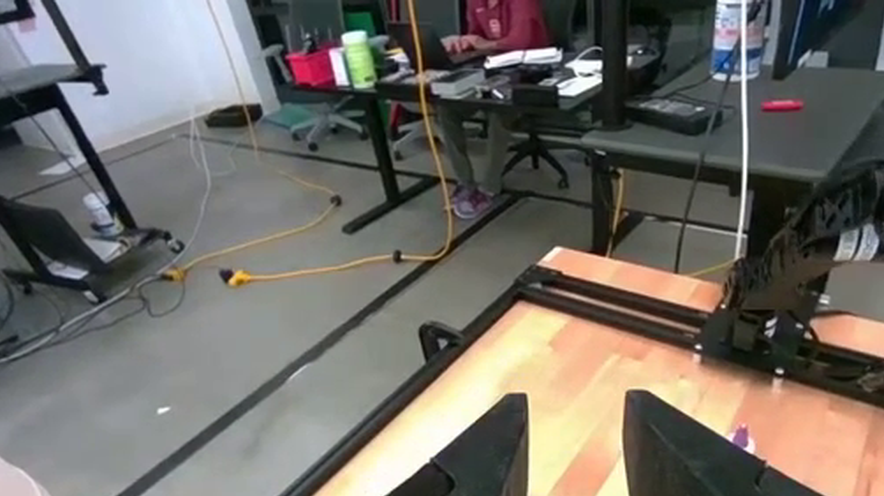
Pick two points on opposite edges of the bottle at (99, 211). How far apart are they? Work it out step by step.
Actual span ≈ 28.1 cm
Endpoints: (89, 192), (112, 236)
Apparent span = √((112 - 89)² + (236 - 192)²) = 50 px
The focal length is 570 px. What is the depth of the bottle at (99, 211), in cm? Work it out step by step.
Distance from the camera = focal length · actual span / apparent span = 570 · 28.1 / 50 = 320.3 cm
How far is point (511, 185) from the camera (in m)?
3.448
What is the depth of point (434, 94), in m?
2.222
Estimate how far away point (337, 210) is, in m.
3.474
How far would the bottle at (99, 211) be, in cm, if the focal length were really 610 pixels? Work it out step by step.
Distance from the camera = focal length · actual span / apparent span = 610 · 28.1 / 50 = 342.8 cm
